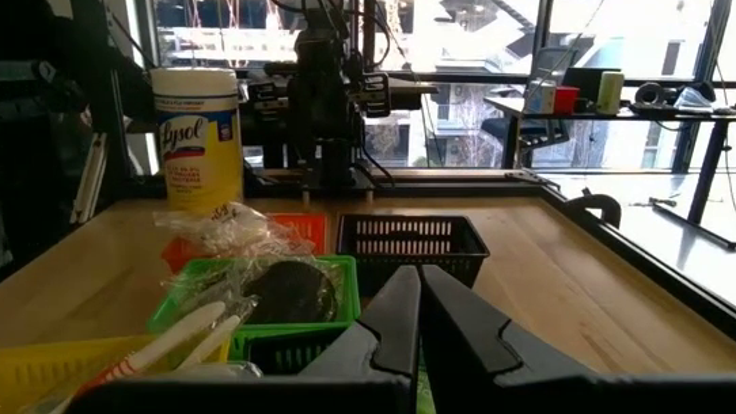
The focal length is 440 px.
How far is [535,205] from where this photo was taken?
744 millimetres

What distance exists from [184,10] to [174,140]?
10.889ft

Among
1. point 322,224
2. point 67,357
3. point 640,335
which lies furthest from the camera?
point 322,224

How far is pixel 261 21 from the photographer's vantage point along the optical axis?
3388 millimetres

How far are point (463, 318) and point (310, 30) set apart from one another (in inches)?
22.91

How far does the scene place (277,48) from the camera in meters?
3.430

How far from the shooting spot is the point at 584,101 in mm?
2457

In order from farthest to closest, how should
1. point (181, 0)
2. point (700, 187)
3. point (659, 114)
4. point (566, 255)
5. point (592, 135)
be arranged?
1. point (592, 135)
2. point (181, 0)
3. point (700, 187)
4. point (659, 114)
5. point (566, 255)

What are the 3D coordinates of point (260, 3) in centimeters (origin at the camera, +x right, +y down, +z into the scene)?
(-82.3, -155.6, 336.1)

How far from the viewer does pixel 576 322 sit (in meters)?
0.423

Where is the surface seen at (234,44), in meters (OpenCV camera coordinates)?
(-1.036, -1.265, 3.425)

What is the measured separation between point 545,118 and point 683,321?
2.096 meters

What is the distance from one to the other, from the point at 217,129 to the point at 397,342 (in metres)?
0.570

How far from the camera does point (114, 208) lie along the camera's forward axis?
68.7 cm

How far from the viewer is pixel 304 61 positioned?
56.8 centimetres

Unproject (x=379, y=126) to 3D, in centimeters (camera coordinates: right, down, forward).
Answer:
(9.7, -65.3, 358.5)

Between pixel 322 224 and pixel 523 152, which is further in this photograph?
pixel 523 152

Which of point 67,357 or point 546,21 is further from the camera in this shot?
point 546,21

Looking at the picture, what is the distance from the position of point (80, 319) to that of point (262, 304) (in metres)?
0.193

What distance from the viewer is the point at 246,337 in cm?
30.5

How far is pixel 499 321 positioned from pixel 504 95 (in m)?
3.750

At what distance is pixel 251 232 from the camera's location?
1.441 ft

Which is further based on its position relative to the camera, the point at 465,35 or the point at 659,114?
the point at 465,35
